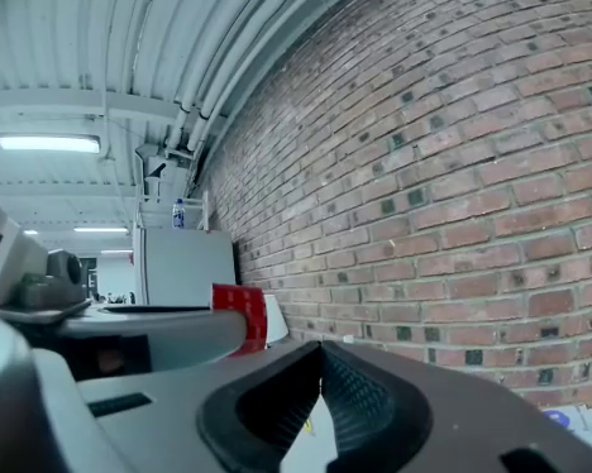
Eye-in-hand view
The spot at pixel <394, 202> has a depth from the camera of 18 inches.
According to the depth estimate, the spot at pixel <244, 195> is 47 inches from the camera.
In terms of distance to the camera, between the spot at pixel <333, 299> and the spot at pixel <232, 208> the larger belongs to the spot at pixel <232, 208>.
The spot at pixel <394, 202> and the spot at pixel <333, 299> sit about 15 inches from each other.
